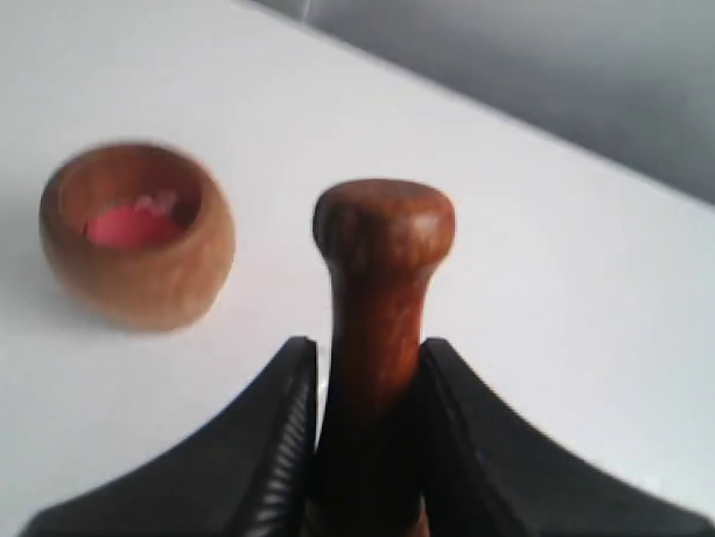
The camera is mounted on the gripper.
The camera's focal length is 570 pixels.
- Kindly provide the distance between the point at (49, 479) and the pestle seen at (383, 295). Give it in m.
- Roughly 0.319 metres in a straight line.
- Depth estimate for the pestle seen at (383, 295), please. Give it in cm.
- I'd estimate 10.0 centimetres.
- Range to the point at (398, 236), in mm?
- Looks like 95 millimetres.
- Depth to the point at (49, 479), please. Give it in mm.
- 337 millimetres.
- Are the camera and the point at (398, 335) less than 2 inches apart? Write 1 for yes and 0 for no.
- 0
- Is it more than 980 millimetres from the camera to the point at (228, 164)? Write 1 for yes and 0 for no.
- 0
